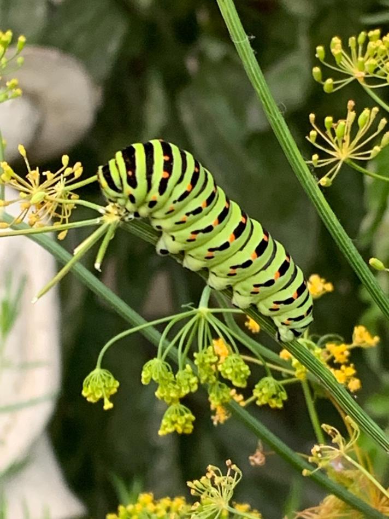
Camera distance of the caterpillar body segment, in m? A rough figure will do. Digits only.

0.14

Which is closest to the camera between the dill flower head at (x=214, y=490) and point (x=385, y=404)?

dill flower head at (x=214, y=490)

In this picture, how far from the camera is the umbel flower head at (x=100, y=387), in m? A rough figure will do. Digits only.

0.15

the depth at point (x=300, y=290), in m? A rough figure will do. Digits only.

0.15

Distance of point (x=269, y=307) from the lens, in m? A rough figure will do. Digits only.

0.15

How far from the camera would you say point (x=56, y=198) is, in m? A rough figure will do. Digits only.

0.14

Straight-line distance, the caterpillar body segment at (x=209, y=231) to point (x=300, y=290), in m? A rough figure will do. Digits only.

0.02

